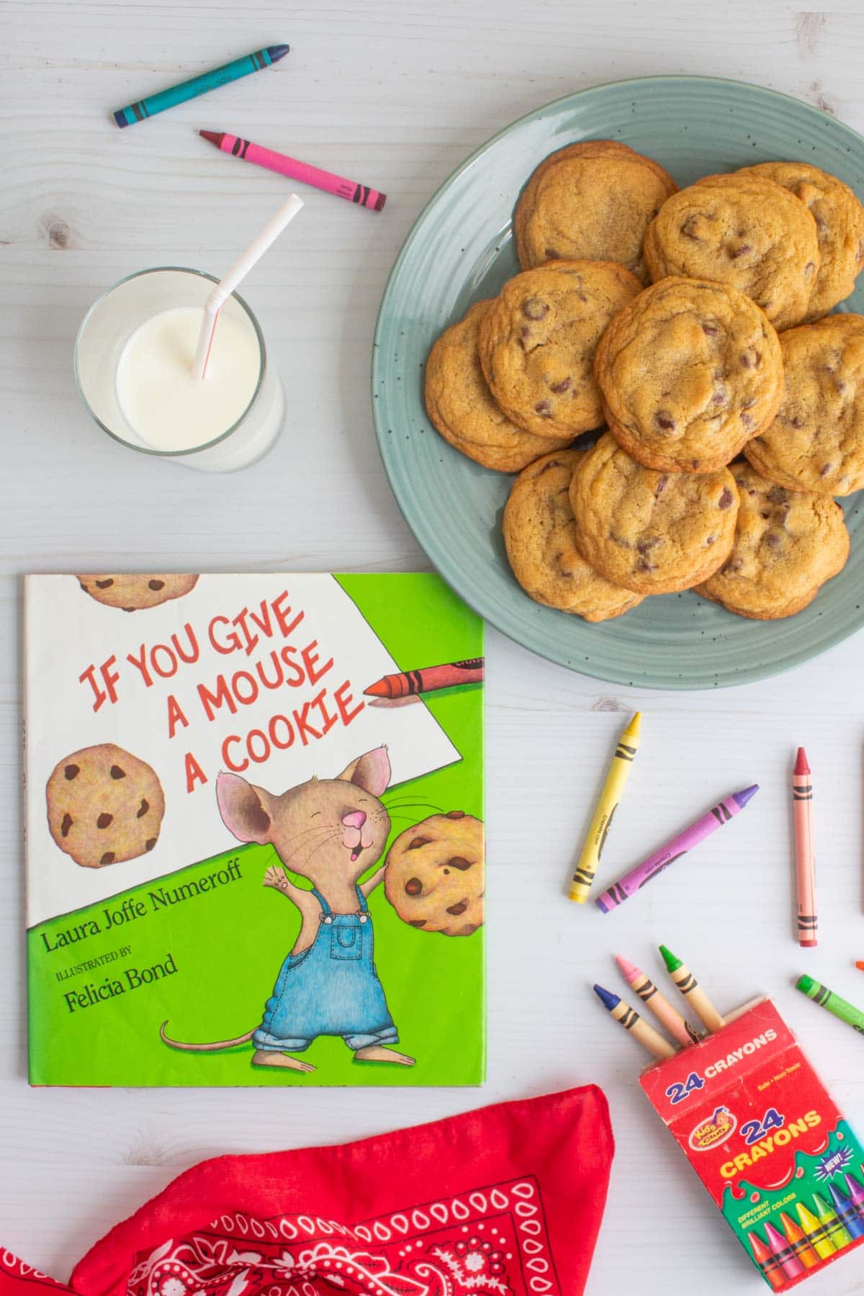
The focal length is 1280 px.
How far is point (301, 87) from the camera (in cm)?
59.0
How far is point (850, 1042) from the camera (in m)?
0.60
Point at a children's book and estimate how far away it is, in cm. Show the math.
Pixel: (254, 829)
Opposite edges: (231, 577), (273, 1082)
Size in the image = √((273 − 231)² + (1082 − 577)²) = 507 px
Physical size ≈ 23.7 cm
Depth = focal length × physical size / size in the image = 1280 × 23.7 / 507 = 59.8 cm
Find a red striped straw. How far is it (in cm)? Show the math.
Pixel: (236, 280)
Opposite edges: (192, 375), (293, 194)
Size in the image = √((293 − 192)² + (375 − 194)²) = 207 px
Physical size ≈ 8.1 cm
Depth = focal length × physical size / size in the image = 1280 × 8.1 / 207 = 50.1 cm
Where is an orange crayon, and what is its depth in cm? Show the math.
Pixel: (805, 850)
Opposite edges: (799, 747), (807, 944)
Size in the image = √((807 − 799)² + (944 − 747)²) = 197 px
Physical size ≈ 9.1 cm
Depth = focal length × physical size / size in the image = 1280 × 9.1 / 197 = 59.1 cm
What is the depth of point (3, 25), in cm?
59.2
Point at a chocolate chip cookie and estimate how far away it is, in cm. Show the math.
Pixel: (688, 375)
Opposite edges: (659, 468), (719, 284)
Size in the image = √((719 − 659)² + (468 − 284)²) = 194 px
Physical size ≈ 7.6 cm
Depth = focal length × physical size / size in the image = 1280 × 7.6 / 194 = 50.1 cm
